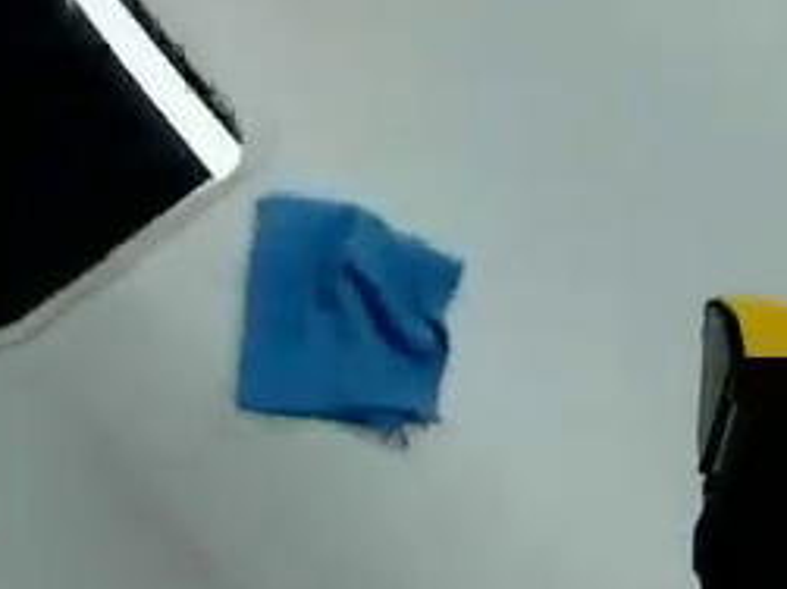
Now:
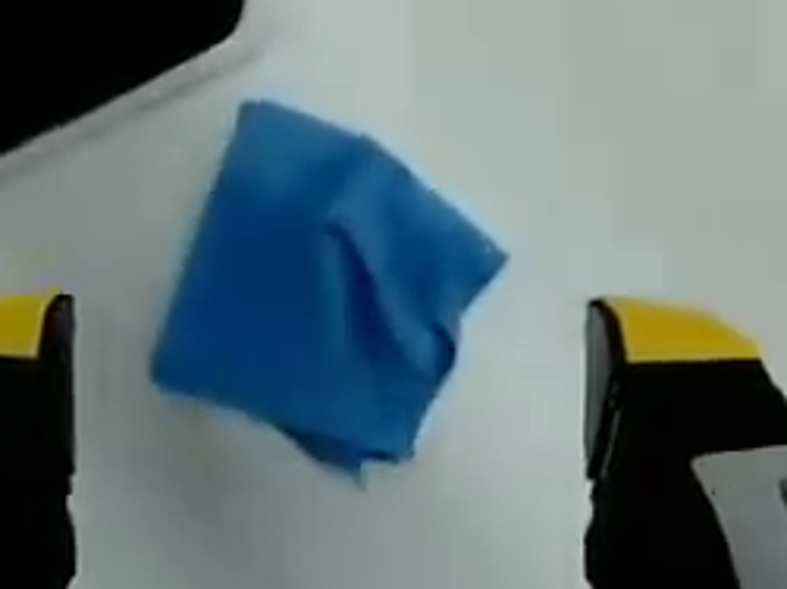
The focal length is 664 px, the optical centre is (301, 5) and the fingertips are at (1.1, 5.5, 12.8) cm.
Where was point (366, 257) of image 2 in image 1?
[371, 284]
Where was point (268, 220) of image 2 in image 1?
[295, 277]
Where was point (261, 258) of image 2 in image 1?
[298, 304]
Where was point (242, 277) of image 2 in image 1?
[288, 318]
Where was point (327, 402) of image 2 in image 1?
[368, 389]
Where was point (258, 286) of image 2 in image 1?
[301, 324]
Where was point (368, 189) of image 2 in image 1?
[363, 240]
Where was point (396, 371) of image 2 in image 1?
[412, 360]
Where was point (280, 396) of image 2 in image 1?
[333, 397]
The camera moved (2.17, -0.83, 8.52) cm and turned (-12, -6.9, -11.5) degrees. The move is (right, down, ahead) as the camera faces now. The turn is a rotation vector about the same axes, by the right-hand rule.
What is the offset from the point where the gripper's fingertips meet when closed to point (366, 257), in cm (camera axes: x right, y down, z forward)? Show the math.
In image 1: (371, 284)
Lens distortion: too large to triangulate
Estimated depth ~ 17.4 cm
Right of the camera ~ 1.8 cm
Down from the camera ~ 7.0 cm
Offset = (right, down, depth) - fingertips = (1.8, 7.0, 17.4) - (1.1, 5.5, 12.8) = (0.7, 1.5, 4.6) cm
If I closed now, would that point be between the fingertips? no
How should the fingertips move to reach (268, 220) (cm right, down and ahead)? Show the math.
In image 1: (295, 277)
Lens distortion: too large to triangulate
Estimated depth ~ 18.4 cm
Right of the camera ~ -1.0 cm
Down from the camera ~ 6.2 cm
Offset = (right, down, depth) - fingertips = (-1.0, 6.2, 18.4) - (1.1, 5.5, 12.8) = (-2.1, 0.7, 5.6) cm
If I closed now, would that point be between the fingertips? no
